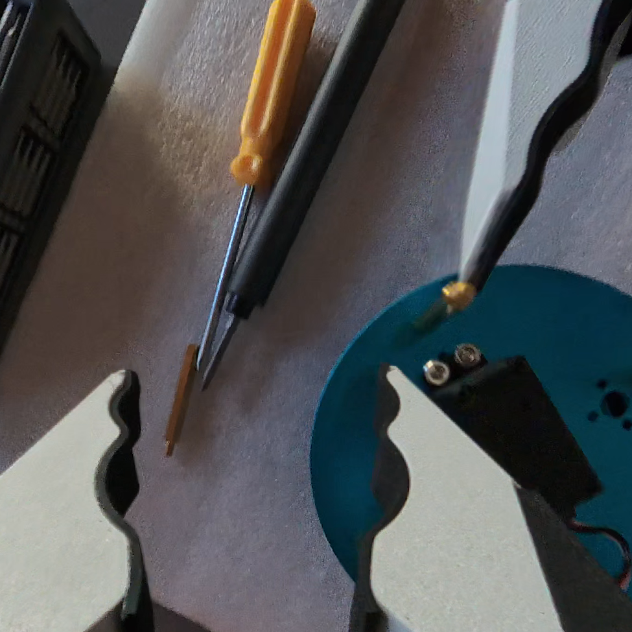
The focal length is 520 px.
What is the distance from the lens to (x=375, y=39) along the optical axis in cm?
21.7

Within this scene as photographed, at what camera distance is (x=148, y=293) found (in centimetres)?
21.5

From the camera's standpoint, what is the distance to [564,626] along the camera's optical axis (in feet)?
0.214

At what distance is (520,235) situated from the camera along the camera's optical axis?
21.5 cm

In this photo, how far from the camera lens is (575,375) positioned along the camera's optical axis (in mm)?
166

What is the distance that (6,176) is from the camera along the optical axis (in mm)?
200

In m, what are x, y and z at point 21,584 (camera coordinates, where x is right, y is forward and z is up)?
(-0.042, 0.064, -0.038)

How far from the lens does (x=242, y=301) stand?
0.202m

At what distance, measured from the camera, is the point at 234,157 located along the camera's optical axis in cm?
22.4

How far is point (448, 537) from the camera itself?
79 mm
